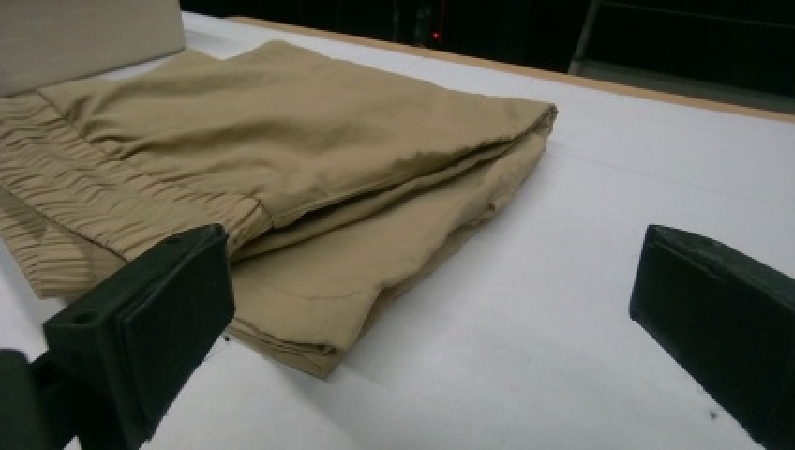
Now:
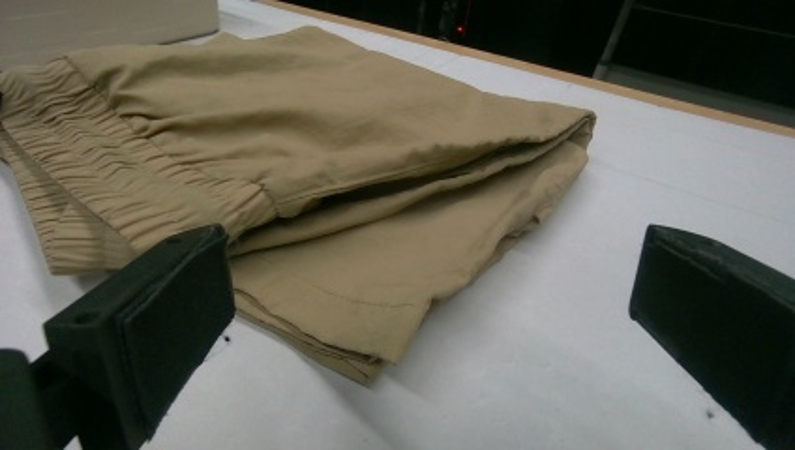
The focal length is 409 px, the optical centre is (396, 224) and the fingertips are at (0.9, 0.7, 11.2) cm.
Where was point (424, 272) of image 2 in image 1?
[376, 263]
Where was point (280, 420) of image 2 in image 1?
[235, 418]
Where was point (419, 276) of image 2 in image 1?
[371, 267]
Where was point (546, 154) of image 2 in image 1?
[512, 147]
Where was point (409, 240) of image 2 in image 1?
[367, 236]
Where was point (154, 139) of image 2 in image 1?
[130, 160]
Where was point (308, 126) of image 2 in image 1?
[285, 135]
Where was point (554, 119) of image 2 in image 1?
[520, 114]
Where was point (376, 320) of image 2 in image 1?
[328, 311]
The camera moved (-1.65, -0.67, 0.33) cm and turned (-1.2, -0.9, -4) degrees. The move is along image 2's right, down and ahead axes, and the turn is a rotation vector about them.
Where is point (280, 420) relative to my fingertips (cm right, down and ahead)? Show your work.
Same point in image 1: (235, 418)
Lens distortion: small
Without the rotation = (235, 418) rotated by (1.2, 0.9, 4) degrees = (231, 395)
Parallax in x = 231 - 280 = -49 px
Pixels from centre = 231 - 396 = -165 px
Depth = (focal length · move right - pixels from centre · move ahead) / parallax = (409 · (-1.65) - (-165) · 0.33) / (-49) = (-674.85 - (-54.45)) / (-49) = -620.4 / (-49) = 12.7 cm
Right of the camera = (x - centre x) · depth / focal length = (280 - 396) · 12.7 / 409 = -3.6 cm
Down from the camera = (y - centre y) · depth / focal length = (420 - 224) · 12.7 / 409 = 6.1 cm
From the fingertips = (right, down, depth) - fingertips = (-3.6, 6.1, 12.7) - (0.9, 0.7, 11.2) = (-4.5, 5.4, 1.5) cm
Is that point where the fingertips would close? no
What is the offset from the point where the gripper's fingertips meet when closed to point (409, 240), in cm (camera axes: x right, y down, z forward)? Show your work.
Same point in image 1: (367, 236)
Lens distortion: small
Without the rotation = (367, 236) rotated by (1.2, 0.9, 4) degrees = (373, 226)
Parallax in x = 373 - 409 = -36 px
Pixels from centre = 373 - 396 = -23 px
Depth = (focal length · move right - pixels from centre · move ahead) / parallax = (409 · (-1.65) - (-23) · 0.33) / (-36) = (-674.85 - (-7.59)) / (-36) = -667.26 / (-36) = 18.5 cm
Right of the camera = (x - centre x) · depth / focal length = (409 - 396) · 18.5 / 409 = 0.6 cm
Down from the camera = (y - centre y) · depth / focal length = (240 - 224) · 18.5 / 409 = 0.7 cm
From the fingertips = (right, down, depth) - fingertips = (0.6, 0.7, 18.5) - (0.9, 0.7, 11.2) = (-0.3, 0.0, 7.3) cm
Is that point where the fingertips would close? no
